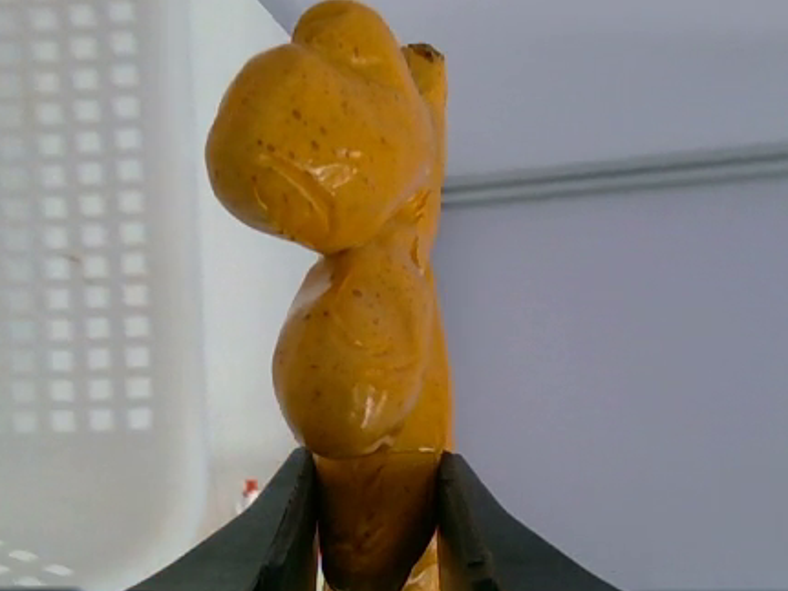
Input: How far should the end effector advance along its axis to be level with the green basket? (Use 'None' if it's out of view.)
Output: None
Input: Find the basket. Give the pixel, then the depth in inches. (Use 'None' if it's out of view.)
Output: (8, 200), 10 inches
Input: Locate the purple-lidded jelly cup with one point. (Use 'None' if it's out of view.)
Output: None
